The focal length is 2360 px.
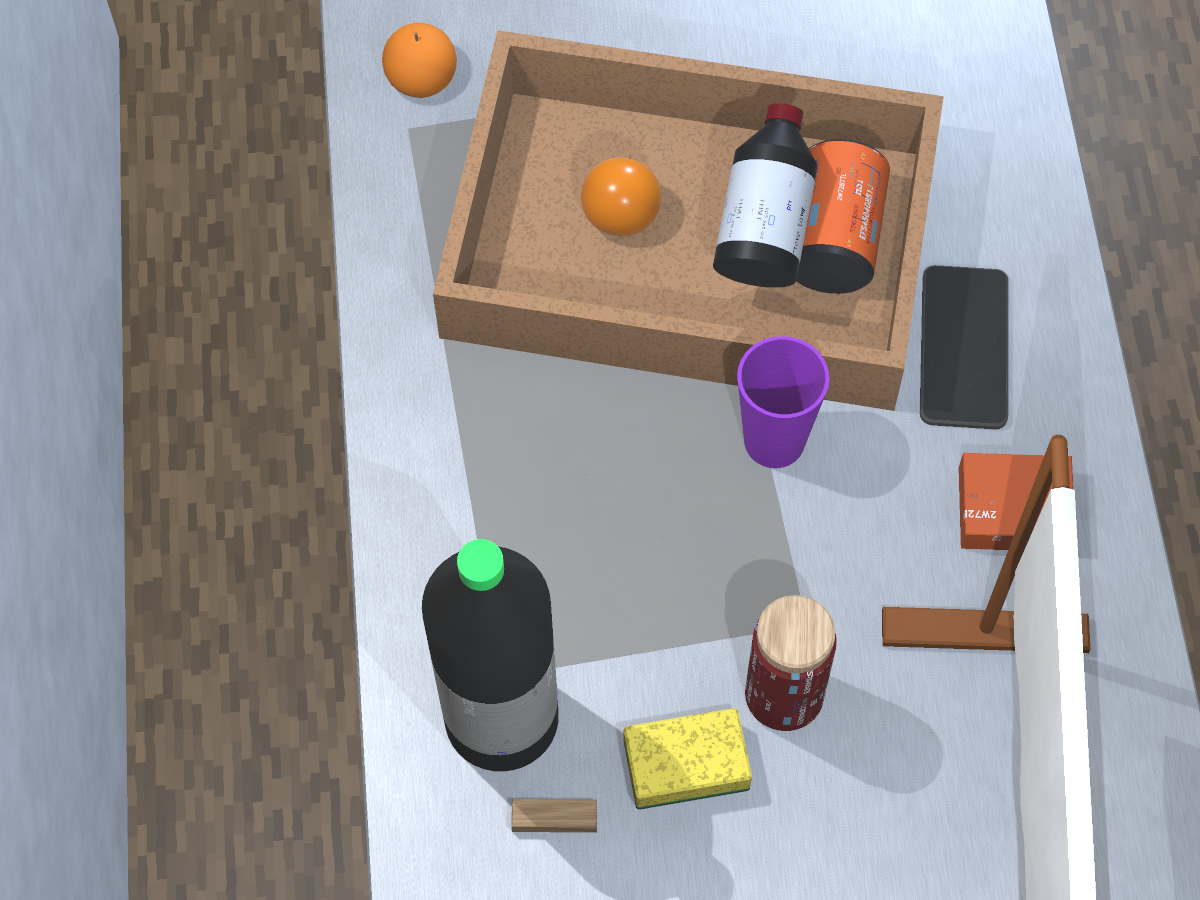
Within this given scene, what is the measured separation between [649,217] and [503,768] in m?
0.479

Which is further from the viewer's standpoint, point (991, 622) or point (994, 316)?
point (994, 316)

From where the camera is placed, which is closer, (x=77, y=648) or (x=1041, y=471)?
(x=1041, y=471)

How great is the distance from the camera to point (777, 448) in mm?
1859

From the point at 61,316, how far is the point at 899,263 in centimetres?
88.0

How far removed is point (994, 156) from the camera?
202.9 cm

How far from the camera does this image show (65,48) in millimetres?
2525

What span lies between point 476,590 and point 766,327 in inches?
19.95

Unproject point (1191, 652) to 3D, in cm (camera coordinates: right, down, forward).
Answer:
(64.0, 21.9, 255.1)

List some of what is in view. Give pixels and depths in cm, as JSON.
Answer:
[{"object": "cup", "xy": [780, 389], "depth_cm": 188.6}, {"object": "can", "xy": [844, 217], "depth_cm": 191.5}]

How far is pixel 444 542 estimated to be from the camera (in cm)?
187.7

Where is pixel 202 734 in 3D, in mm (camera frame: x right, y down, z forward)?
(-425, 304, 2519)

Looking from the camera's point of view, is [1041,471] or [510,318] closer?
[1041,471]

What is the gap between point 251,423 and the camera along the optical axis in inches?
105.42

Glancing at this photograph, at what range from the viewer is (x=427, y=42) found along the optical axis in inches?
79.27

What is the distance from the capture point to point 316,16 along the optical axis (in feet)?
9.574

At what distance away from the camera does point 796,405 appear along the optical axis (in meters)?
1.895

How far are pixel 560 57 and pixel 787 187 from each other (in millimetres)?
249
